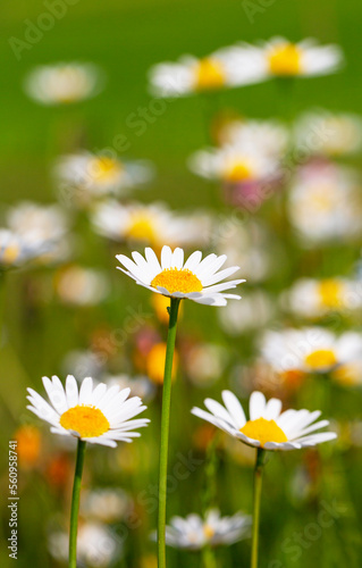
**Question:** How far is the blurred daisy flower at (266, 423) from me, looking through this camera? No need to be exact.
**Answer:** 16 inches

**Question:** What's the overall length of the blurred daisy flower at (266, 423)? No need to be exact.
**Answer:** 2 inches

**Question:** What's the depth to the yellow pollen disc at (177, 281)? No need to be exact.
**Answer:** 16 inches

